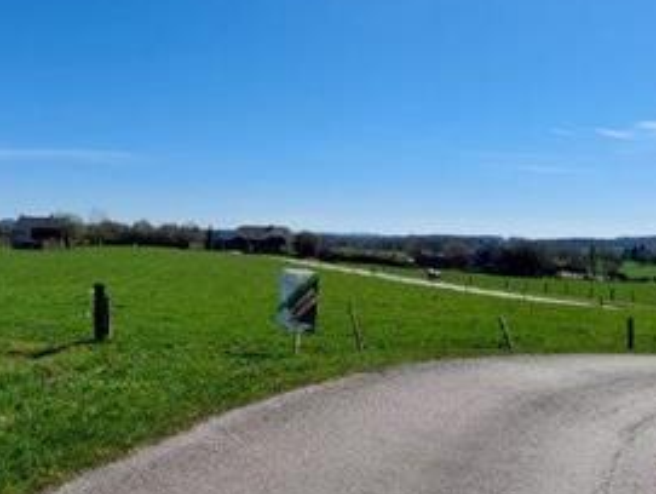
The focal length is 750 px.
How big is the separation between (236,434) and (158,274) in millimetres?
50569

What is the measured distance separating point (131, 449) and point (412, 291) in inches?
1832

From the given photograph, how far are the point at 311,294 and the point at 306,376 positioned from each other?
131 inches

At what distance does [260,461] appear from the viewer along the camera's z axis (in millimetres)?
8512

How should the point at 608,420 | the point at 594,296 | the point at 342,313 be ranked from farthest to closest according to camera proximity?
the point at 594,296 > the point at 342,313 > the point at 608,420

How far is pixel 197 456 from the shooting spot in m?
8.41

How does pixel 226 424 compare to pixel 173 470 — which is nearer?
pixel 173 470

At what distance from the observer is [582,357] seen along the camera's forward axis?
21270 mm

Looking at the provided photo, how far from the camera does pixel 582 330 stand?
32.0m

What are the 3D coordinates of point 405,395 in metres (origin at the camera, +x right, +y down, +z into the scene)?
(1.14, 2.36, 12.75)

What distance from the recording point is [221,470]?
316 inches

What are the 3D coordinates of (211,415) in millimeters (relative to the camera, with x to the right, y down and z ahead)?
(-1606, 2235, 10146)

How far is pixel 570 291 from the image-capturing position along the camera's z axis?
78.7 meters

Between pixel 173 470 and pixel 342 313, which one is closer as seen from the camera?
pixel 173 470

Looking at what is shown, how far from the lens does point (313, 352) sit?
703 inches

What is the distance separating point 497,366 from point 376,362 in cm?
287

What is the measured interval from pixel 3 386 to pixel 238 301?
25.6 m

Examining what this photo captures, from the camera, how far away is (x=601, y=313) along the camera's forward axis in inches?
1707

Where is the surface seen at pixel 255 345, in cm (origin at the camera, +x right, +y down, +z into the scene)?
(-190, 241, 1885)

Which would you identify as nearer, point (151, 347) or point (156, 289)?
point (151, 347)

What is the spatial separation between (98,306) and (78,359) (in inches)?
123

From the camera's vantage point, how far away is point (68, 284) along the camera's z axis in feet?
138

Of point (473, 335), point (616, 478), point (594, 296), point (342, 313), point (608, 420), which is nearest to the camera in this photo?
point (616, 478)
